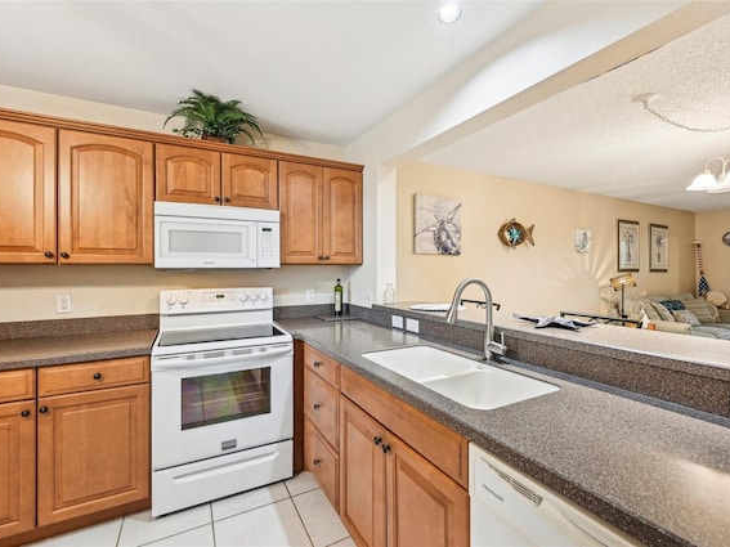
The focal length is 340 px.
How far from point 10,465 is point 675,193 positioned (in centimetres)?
667

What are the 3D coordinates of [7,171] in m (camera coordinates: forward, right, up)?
(1.74, -1.84, 0.52)

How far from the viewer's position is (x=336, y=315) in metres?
2.85

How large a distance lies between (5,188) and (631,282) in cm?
612

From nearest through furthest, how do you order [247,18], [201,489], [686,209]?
[247,18]
[201,489]
[686,209]

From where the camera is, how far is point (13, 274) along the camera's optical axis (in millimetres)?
1983

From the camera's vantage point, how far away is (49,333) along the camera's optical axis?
2051 millimetres

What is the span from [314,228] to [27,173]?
1.61 meters

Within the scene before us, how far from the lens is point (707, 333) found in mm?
4542

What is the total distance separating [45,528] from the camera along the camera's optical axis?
163 cm

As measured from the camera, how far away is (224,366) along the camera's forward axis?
1876mm

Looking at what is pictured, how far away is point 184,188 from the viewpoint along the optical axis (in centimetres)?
213

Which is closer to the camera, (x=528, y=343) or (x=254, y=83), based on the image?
(x=528, y=343)

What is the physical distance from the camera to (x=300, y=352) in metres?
2.13

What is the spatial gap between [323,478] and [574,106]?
2733 millimetres

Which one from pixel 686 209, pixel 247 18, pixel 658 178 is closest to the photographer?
pixel 247 18

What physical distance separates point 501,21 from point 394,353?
5.10ft

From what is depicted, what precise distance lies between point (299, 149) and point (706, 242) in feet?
21.8

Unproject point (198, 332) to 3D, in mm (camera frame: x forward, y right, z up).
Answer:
(2159, -1052, -375)

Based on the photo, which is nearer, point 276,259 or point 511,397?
point 511,397

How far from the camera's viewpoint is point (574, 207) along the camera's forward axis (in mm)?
4391

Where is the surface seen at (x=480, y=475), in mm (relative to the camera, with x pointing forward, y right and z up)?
(868, 291, -510)

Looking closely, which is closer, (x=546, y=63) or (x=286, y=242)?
(x=546, y=63)
